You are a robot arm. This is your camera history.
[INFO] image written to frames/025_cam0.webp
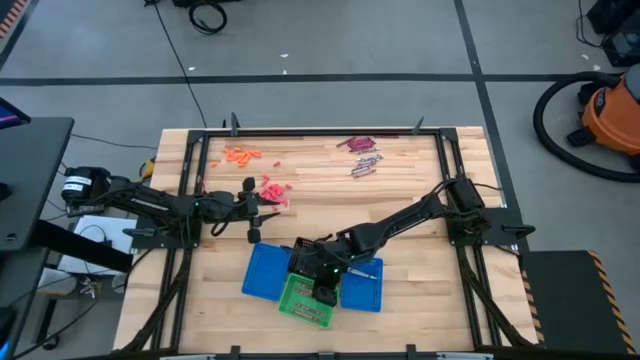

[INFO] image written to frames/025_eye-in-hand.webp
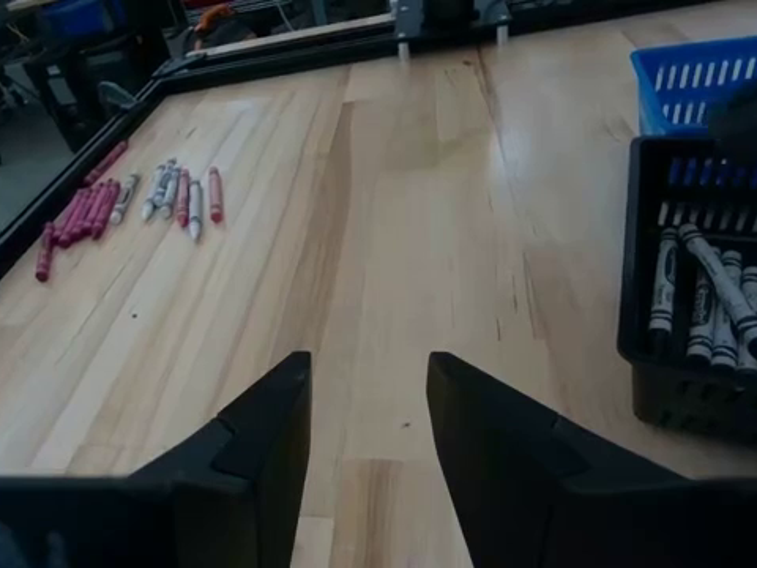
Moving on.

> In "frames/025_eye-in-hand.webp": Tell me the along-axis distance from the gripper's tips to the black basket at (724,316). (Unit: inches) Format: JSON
{"result_in": 4.2}
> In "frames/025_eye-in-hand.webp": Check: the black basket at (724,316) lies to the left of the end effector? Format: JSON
{"result": false}
